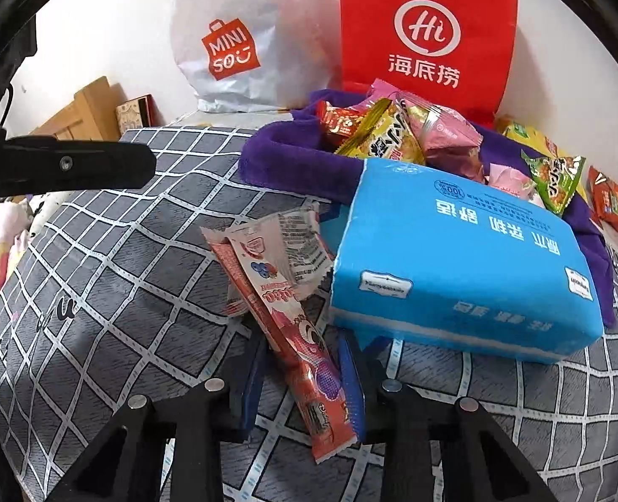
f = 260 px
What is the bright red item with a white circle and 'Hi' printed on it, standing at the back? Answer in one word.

Bag

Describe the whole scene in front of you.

A long, narrow packet lies between your dark gripper fingers on a dark cloth with a pale grid pattern. Beside it is a blue packet with white lettering, and behind that are colourful snack wrappers on purple fabric. Two shopping bags stand at the back against a pale wall.

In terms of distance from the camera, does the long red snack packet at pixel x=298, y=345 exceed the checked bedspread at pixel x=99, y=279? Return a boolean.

False

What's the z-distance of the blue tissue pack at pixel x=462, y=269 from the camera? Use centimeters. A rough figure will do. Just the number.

9

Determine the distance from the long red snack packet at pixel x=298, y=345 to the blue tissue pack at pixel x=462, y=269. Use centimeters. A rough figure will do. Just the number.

7

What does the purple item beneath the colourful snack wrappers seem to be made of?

It seems to be made of soft fabric.

